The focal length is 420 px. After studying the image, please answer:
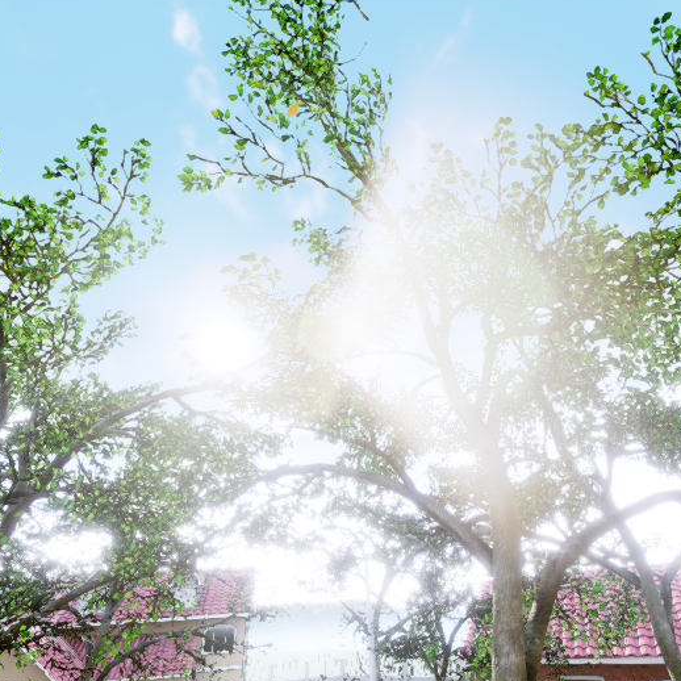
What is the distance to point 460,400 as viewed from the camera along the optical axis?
322 inches

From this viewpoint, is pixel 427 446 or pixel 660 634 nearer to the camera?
pixel 660 634

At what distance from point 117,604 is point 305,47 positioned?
2332 cm

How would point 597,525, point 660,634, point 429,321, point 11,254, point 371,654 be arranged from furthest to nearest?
1. point 371,654
2. point 660,634
3. point 429,321
4. point 11,254
5. point 597,525

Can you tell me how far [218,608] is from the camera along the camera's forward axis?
30669mm

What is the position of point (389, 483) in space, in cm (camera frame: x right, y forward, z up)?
(100, 846, -283)

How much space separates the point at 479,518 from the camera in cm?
782

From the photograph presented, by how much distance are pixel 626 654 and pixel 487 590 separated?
874 cm

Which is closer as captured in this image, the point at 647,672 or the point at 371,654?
the point at 371,654

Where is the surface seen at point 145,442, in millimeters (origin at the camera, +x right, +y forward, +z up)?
(-5918, 13124, -3075)

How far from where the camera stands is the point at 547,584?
6090 mm

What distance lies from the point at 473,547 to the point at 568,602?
65.6ft

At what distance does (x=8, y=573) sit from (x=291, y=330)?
13.4 meters

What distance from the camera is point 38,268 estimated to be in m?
7.70

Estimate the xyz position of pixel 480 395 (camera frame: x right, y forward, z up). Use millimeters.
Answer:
(2554, 7583, -973)

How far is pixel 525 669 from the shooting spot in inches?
212

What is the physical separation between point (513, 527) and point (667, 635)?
964cm

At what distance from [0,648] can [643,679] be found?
2189cm

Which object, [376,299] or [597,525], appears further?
[376,299]

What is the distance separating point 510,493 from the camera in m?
6.68

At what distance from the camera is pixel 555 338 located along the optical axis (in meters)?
6.47

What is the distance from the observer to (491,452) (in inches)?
277

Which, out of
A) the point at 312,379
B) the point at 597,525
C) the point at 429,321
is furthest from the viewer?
the point at 429,321
